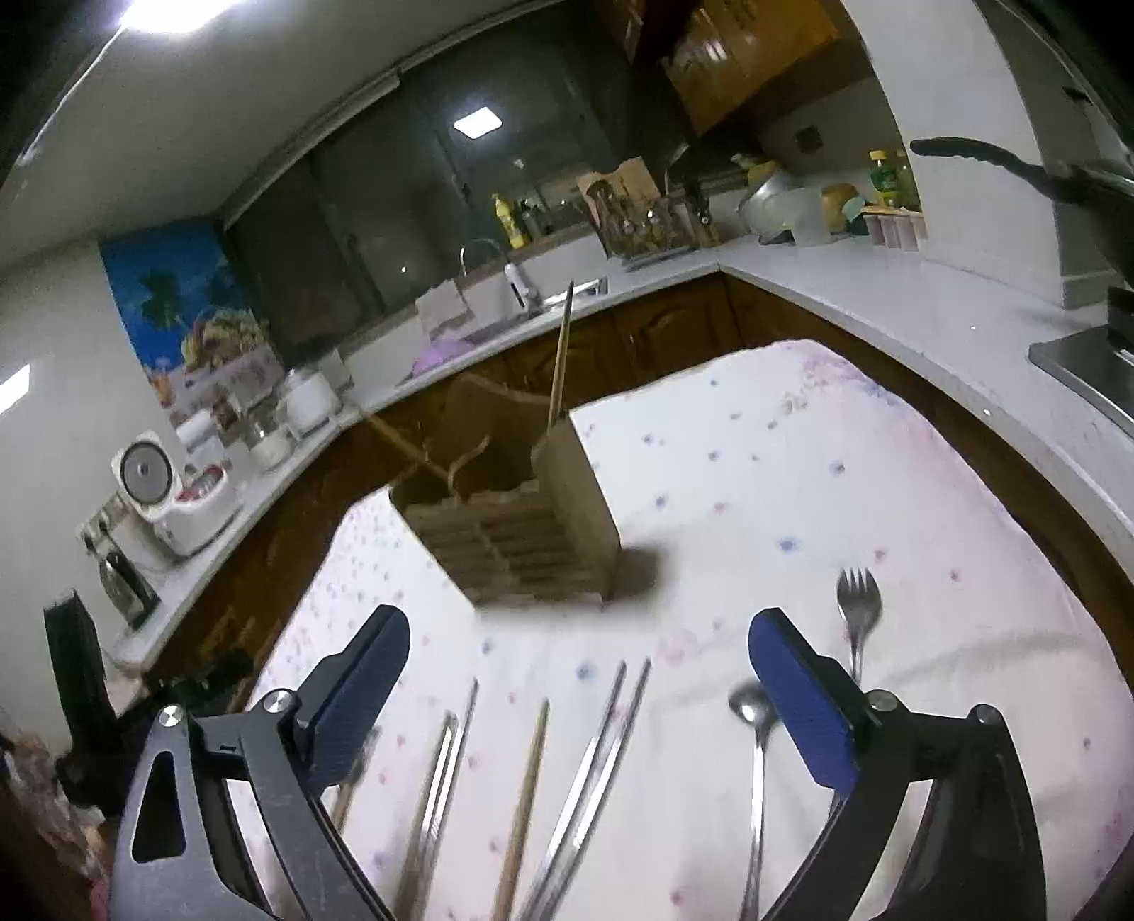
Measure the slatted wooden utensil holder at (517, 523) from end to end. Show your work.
Physical size ≈ 18.5 cm
Opposite edges: (443, 414), (585, 594)
Size in pixels = sqrt((585 - 443)^2 + (594 - 414)^2) = 229 px
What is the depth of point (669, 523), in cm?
37.7
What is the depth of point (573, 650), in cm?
30.5
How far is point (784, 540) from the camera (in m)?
0.302
